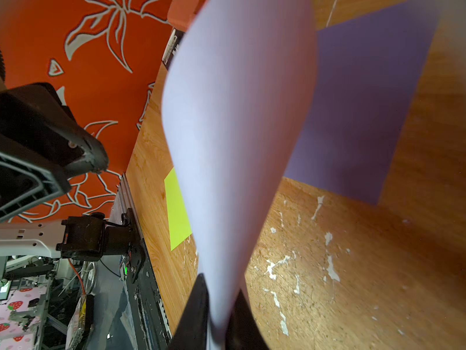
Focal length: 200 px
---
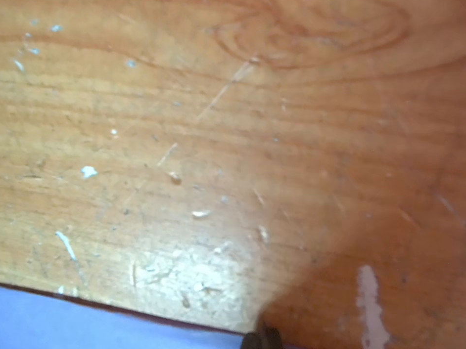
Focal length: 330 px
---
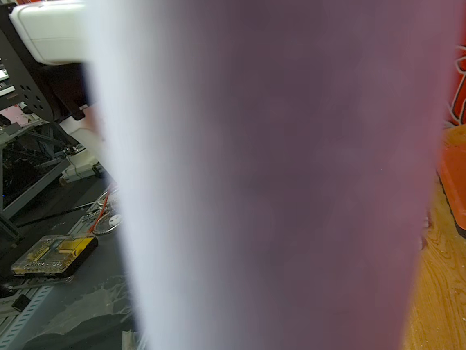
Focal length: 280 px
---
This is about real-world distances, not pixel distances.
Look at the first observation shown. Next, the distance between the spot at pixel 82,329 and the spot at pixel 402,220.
Roughly 86.9cm.

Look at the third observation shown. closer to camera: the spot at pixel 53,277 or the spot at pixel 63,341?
The spot at pixel 63,341.

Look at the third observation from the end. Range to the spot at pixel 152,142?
Roughly 54.0cm.

